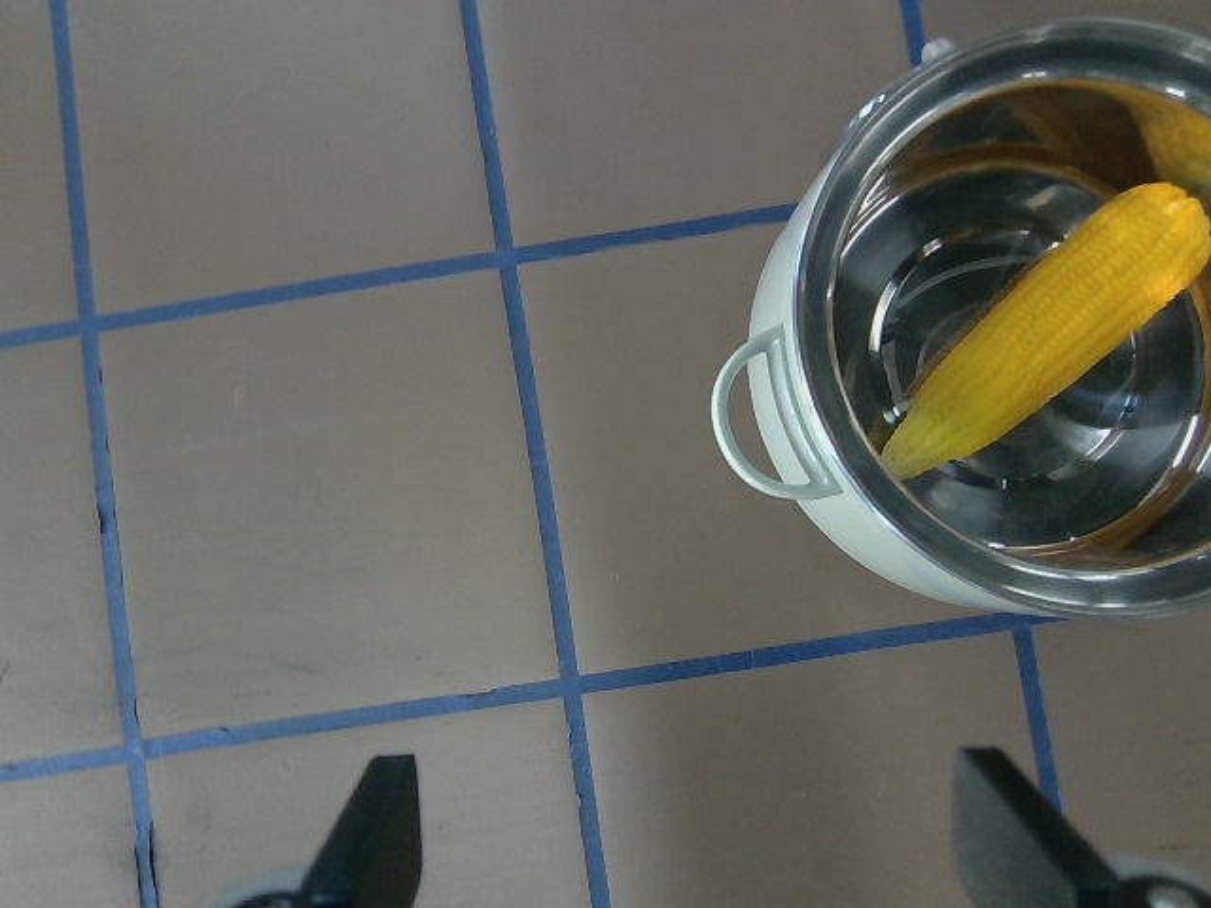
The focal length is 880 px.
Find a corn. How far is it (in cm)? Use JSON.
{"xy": [1128, 260], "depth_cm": 38.2}
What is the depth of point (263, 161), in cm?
49.5
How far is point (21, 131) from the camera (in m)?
0.501
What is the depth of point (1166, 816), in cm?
45.1
